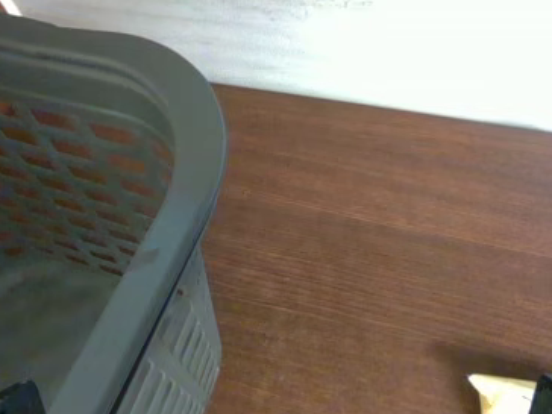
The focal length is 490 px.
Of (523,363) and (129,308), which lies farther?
(523,363)

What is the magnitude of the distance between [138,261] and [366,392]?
301mm

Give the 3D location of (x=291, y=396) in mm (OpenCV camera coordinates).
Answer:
(13, 158, 401)

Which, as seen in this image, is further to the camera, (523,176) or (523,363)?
(523,176)

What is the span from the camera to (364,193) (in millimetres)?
499

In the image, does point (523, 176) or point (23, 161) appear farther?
point (523, 176)

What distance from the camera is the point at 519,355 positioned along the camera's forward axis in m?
0.401

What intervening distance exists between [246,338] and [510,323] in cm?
23.1

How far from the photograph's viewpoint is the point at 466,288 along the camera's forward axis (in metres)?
0.436

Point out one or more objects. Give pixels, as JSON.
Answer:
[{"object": "grey basket", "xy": [32, 138]}]

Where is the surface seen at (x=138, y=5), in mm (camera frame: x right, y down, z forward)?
(-147, -216, 543)

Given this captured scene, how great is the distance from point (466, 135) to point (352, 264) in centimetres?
19.6

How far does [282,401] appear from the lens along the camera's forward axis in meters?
0.400

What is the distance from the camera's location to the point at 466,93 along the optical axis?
1.671ft

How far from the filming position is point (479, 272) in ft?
1.455

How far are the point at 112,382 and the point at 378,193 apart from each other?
0.394 metres

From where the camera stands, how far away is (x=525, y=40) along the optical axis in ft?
1.448

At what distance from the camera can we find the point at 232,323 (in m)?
0.439
